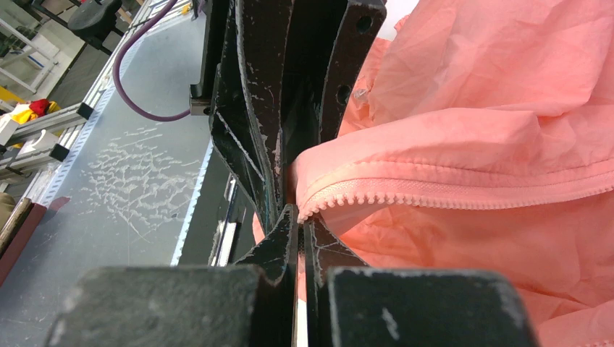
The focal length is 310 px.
How far from the tips of my gripper is the fabric @ <470, 183>?
~0.073 meters
The zipper teeth @ <318, 202> sideways from the fingers: how far?
0.007 meters to the right
